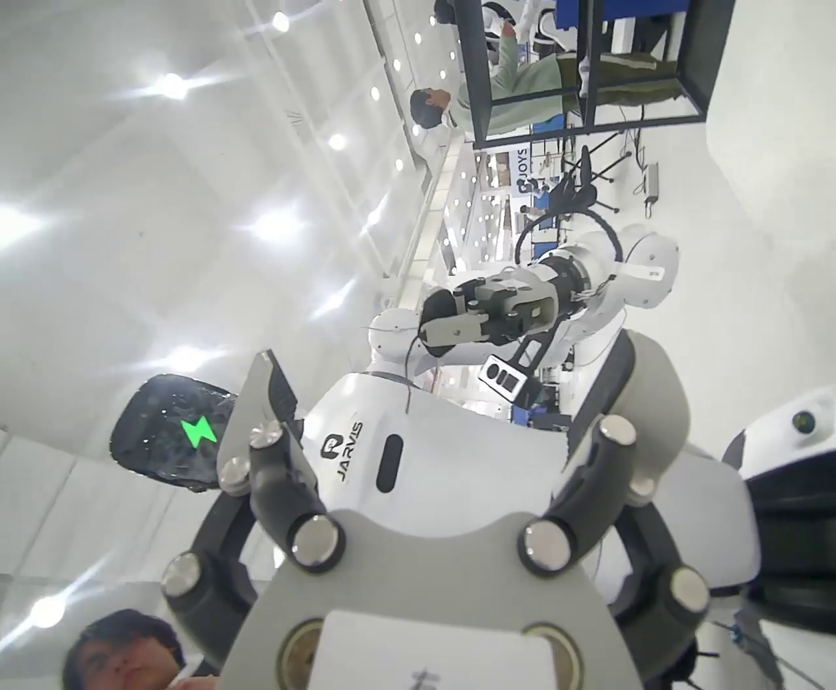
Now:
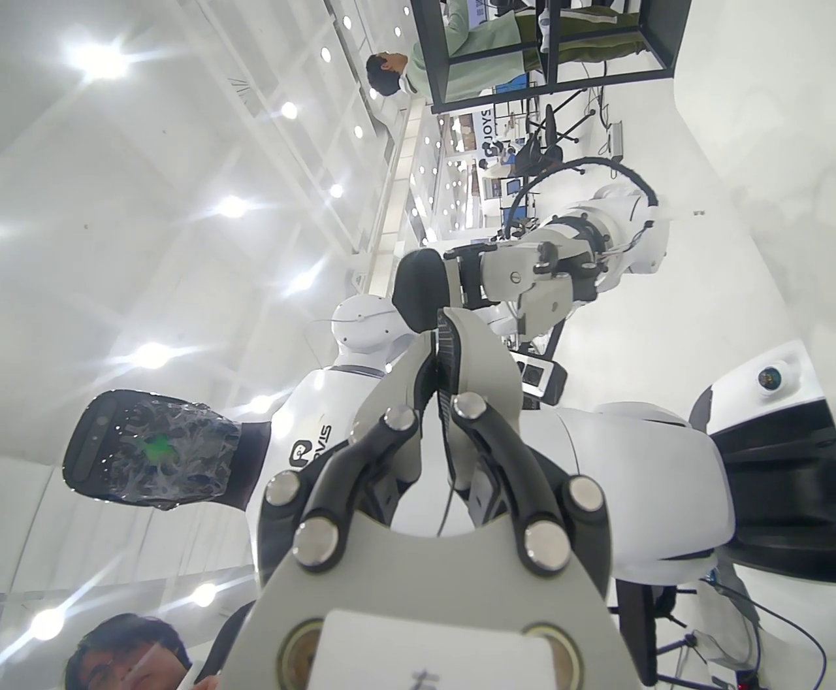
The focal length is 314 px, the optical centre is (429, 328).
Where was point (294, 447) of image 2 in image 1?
[326, 441]
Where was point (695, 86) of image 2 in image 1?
[726, 131]
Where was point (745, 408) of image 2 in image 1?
[778, 453]
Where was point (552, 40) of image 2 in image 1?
[591, 84]
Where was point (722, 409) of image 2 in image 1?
[754, 454]
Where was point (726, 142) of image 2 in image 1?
[754, 183]
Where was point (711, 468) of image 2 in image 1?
[738, 502]
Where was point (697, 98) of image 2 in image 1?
[727, 142]
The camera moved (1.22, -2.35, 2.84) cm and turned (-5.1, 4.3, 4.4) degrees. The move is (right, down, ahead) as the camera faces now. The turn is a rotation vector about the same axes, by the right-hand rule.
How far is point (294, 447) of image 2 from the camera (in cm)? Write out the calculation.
Match in image 1: (326, 441)
Lens distortion: small
With the camera's turn undone = (326, 441) rotated by (5.1, -4.3, -4.4) degrees = (311, 421)
Parallax in y = 421 - 447 = -26 px
Pixels from centre = 421 - 328 = 93 px
Depth = (focal length * move down - pixels from centre * move ahead) / parallax = (314 * (-2.35) - 93 * 2.84) / (-26) = (-737.9 - 264.12) / (-26) = -1002.02 / (-26) = 38.5 cm
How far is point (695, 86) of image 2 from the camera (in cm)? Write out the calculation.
Match in image 1: (726, 131)
Lens distortion: too large to triangulate
Estimated depth ~ 33.4 cm
